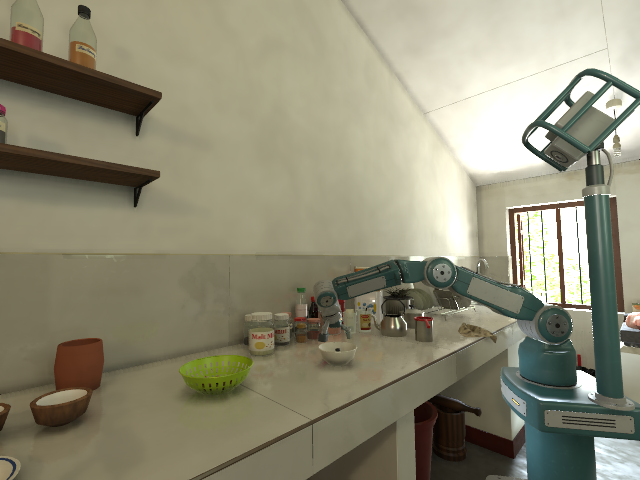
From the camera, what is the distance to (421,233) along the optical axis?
261.4 centimetres

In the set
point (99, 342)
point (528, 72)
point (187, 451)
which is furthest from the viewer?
point (528, 72)

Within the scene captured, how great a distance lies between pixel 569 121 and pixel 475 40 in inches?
64.45

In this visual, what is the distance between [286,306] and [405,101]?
1915mm

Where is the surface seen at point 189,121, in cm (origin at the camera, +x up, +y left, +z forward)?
(48.2, 53.1, 130.9)

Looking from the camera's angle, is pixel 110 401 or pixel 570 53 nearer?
pixel 110 401

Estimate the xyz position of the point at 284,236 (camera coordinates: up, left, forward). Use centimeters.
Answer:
(1.8, 17.9, 162.0)

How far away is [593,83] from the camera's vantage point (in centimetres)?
213.5

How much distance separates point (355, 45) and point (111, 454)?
2360 millimetres

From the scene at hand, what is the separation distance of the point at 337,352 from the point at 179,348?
616 mm

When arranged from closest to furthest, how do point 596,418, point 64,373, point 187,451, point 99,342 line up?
point 187,451 → point 596,418 → point 64,373 → point 99,342

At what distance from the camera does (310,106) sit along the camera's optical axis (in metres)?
1.80

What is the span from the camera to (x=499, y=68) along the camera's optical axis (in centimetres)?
220.2

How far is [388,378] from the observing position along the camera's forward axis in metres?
0.97

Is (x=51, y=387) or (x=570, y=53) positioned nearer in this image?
(x=51, y=387)

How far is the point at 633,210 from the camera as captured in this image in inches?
103.75

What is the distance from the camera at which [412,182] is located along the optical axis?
255.7 centimetres

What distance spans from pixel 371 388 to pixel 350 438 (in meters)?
0.14

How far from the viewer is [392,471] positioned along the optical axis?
111.2 centimetres

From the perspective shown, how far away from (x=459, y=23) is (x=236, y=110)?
1.55 metres

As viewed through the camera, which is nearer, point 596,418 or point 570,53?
point 596,418

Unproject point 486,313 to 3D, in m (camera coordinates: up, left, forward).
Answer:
(-0.484, -1.097, 2.118)

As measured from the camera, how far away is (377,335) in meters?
1.53
